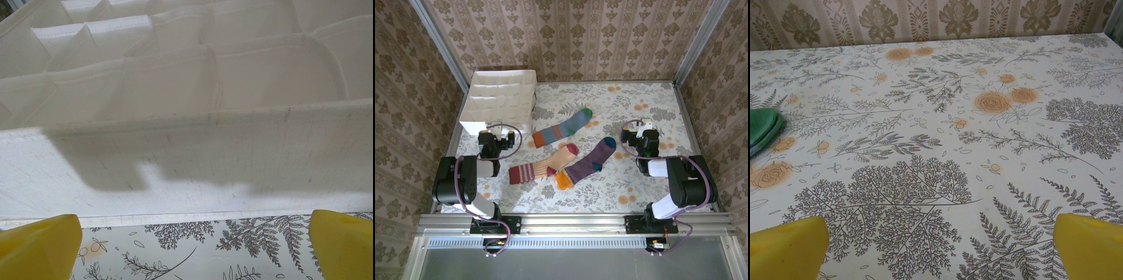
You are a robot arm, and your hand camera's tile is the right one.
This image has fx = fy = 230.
depth at the sock located at 763,128 - 24 centimetres.
lateral gap to the sock located at 763,128 - Left by 18 centimetres.
